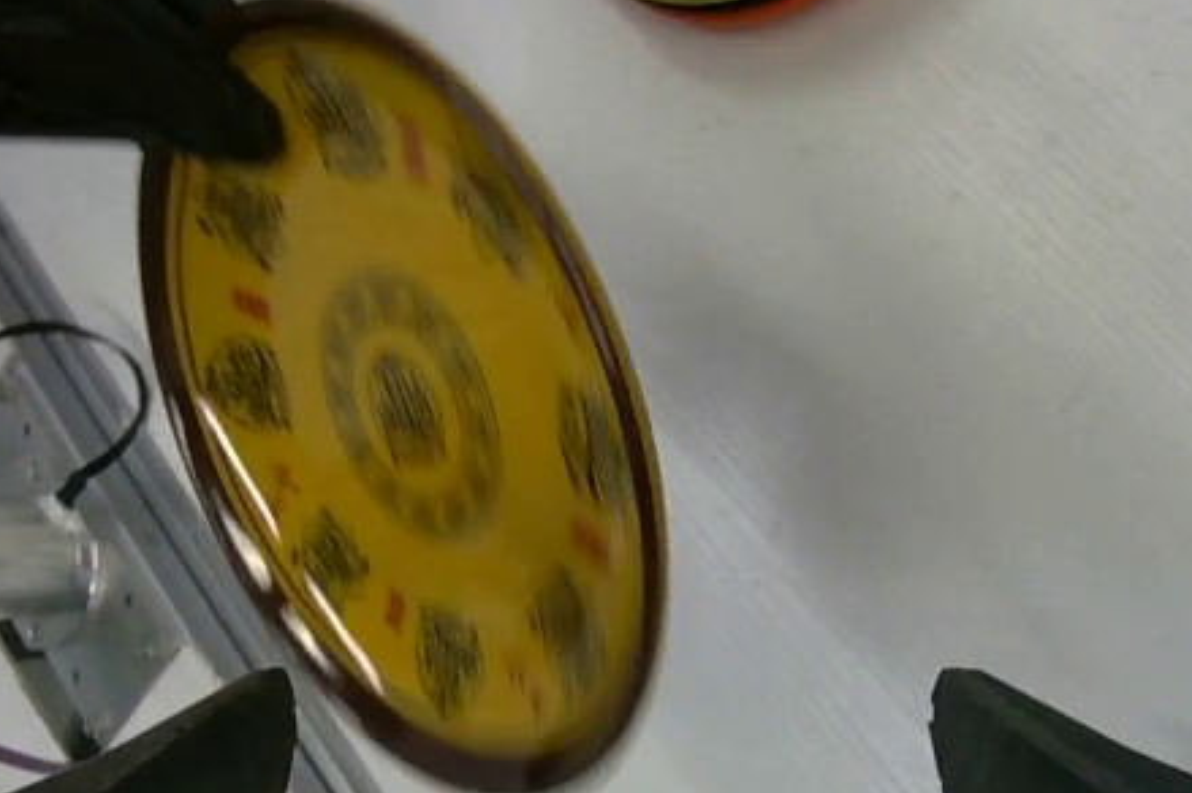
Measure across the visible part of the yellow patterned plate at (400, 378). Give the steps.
Real span ≈ 14.5 cm
Edges: (243, 6), (562, 782)
Span in the image = √((562 - 243)² + (782 - 6)²) = 839 px
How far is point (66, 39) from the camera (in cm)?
17.4
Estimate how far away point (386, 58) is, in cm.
17.0
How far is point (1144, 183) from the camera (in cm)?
30.8
